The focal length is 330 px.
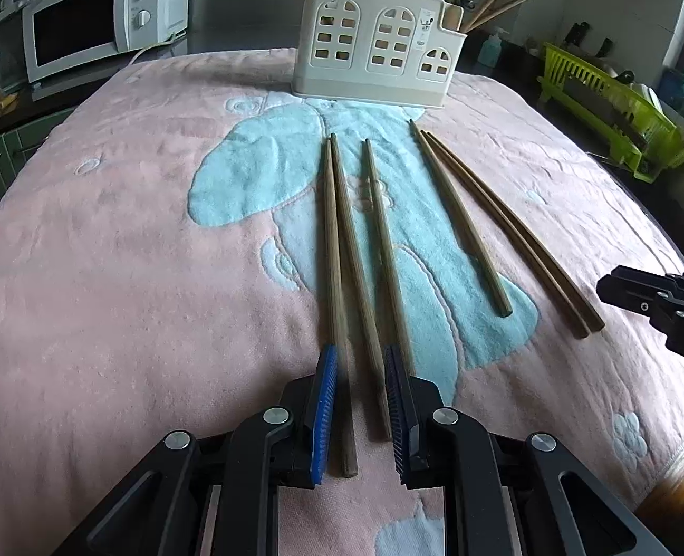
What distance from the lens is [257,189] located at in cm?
20.5

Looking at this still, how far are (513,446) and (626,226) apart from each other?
37.6 cm

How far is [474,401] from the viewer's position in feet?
0.440

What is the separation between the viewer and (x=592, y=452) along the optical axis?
0.116m

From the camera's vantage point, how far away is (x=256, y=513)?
0.048 metres

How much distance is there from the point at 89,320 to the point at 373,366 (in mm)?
142

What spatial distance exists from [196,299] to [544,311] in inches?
7.81

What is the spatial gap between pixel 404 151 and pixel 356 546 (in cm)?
27.7

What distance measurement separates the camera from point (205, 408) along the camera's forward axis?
11.5 centimetres

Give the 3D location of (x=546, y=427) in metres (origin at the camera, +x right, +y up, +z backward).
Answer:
(0.100, -0.075, -0.126)

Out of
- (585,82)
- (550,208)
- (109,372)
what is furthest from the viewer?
(585,82)

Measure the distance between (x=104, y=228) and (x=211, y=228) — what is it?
7.6cm

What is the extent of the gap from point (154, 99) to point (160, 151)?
0.145m

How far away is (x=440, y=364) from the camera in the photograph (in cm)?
14.5

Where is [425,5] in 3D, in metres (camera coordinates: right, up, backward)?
(0.084, 0.290, -0.247)

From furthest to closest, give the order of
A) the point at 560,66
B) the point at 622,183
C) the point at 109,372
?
the point at 560,66 → the point at 622,183 → the point at 109,372

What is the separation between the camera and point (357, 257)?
17.9cm

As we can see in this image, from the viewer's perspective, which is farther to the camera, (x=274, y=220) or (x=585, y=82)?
(x=585, y=82)

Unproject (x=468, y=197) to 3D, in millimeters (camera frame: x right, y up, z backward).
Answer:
(98, 64, -237)

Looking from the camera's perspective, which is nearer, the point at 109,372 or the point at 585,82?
the point at 109,372

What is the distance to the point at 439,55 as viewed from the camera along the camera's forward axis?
302 millimetres

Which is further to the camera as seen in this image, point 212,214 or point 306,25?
point 306,25

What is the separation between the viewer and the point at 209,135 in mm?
241
